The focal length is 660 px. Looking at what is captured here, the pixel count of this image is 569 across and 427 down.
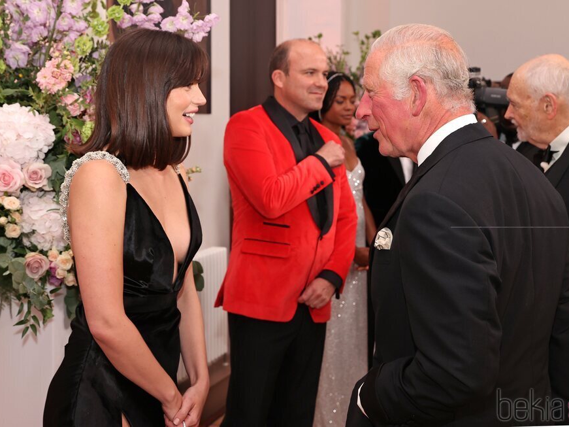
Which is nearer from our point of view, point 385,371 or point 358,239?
point 385,371

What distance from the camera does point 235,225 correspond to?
2582mm

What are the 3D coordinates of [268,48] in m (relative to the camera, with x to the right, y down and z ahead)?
(-0.10, -1.02, 4.09)

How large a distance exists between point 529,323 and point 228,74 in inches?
109

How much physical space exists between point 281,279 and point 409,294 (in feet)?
4.32

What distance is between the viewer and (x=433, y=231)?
111 cm

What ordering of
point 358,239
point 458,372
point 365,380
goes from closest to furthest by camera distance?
point 458,372, point 365,380, point 358,239

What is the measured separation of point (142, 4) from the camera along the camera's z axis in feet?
6.95

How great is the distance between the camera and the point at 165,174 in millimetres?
1748

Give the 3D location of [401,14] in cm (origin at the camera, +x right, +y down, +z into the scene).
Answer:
(33, -56, 185)

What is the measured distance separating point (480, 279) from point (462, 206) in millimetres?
128

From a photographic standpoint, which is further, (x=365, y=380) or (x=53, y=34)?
(x=53, y=34)

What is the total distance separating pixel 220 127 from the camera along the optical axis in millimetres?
3632

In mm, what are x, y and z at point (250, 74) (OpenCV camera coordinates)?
(-202, -829, 3918)

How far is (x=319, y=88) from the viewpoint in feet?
8.56

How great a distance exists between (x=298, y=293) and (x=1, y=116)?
3.96 feet

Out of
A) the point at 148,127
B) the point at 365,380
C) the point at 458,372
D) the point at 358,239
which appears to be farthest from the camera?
the point at 358,239

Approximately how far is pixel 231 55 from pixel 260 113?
1342 mm

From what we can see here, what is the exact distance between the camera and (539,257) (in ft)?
4.07

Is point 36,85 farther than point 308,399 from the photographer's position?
No

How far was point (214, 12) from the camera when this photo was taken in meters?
3.44

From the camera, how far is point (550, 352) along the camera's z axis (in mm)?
1386

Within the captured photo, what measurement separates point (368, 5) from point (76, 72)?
1.20 metres
